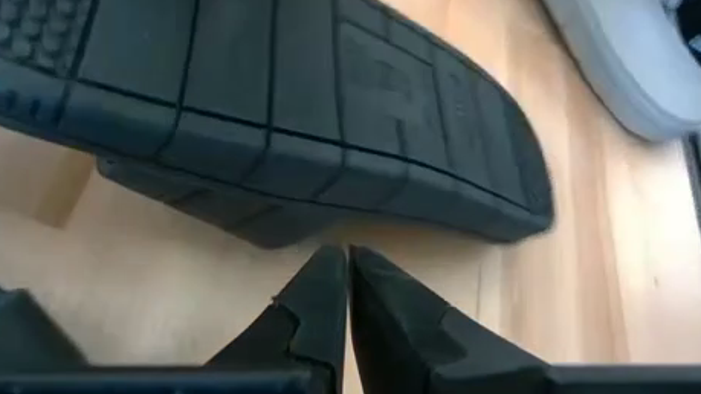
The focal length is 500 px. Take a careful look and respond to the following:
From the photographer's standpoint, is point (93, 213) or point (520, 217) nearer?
point (93, 213)

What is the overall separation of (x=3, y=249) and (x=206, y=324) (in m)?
0.071

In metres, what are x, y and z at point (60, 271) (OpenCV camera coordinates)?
(-0.096, 0.025, 0.156)

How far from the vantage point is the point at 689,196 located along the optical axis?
337 millimetres

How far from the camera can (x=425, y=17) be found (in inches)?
11.60

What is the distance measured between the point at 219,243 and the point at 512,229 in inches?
4.63

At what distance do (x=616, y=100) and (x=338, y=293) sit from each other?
0.308 metres

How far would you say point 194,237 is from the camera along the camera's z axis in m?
0.181

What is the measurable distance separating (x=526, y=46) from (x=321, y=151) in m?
0.243

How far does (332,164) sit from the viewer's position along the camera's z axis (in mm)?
137

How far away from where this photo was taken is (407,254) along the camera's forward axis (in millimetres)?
221

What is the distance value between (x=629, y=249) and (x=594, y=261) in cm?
3.2

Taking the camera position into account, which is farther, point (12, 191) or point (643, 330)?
point (643, 330)

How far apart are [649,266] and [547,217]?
0.109m

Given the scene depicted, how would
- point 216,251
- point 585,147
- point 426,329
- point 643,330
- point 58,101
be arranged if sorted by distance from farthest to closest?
point 585,147
point 643,330
point 216,251
point 58,101
point 426,329

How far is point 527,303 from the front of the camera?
24.1 centimetres

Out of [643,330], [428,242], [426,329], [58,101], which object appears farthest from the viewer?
[643,330]

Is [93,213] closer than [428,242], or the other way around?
[93,213]

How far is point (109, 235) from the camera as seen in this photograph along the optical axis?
16.7 centimetres

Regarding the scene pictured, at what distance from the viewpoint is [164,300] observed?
168 mm

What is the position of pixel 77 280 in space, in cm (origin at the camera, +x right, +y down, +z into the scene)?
(-9.1, 2.8, 15.7)

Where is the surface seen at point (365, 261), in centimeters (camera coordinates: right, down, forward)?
(0.3, 1.2, 9.4)

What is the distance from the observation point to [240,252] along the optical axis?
187mm
